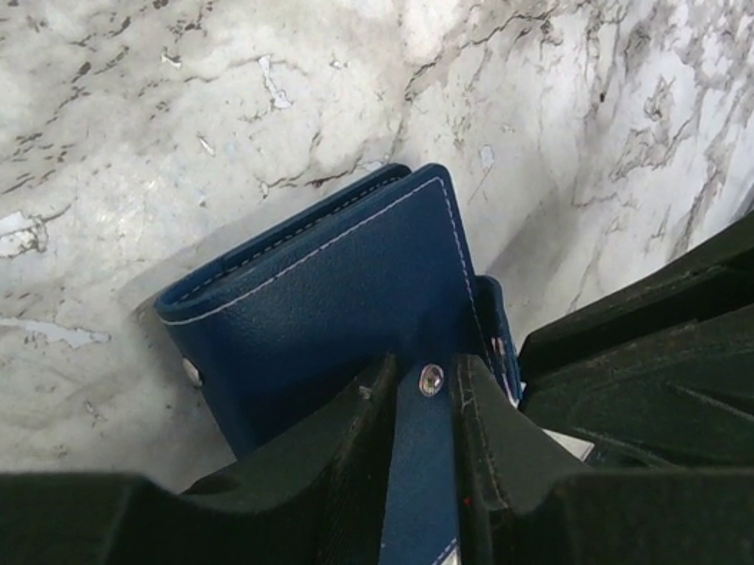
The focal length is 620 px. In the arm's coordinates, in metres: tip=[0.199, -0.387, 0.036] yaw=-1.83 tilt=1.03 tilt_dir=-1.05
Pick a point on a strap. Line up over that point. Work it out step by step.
Strap: pixel (427, 482)
Spot straight below the gripper: (350, 345)
Offset right in the picture ≈ 0.006 m
Offset up in the picture ≈ -0.036 m
Picture right, in the arm's axes = (cos(yaw), sin(yaw)) = (cos(-1.83), sin(-1.83)) = (-0.256, -0.967)
Picture up, in the arm's axes = (-sin(yaw), cos(yaw)) = (0.967, -0.256)
Move = offset right × picture right + offset up × picture up = 0.006 × (-0.256, -0.967) + (-0.036) × (0.967, -0.256) = (-0.036, 0.003) m
Goal = tip + move = (0.199, -0.387) + (-0.036, 0.003) = (0.163, -0.384) m
Distance to move = √((-0.036)² + 0.003²) = 0.036 m
Lined up to begin with (within 0.02 m)? 0.036 ≥ 0.02, so no
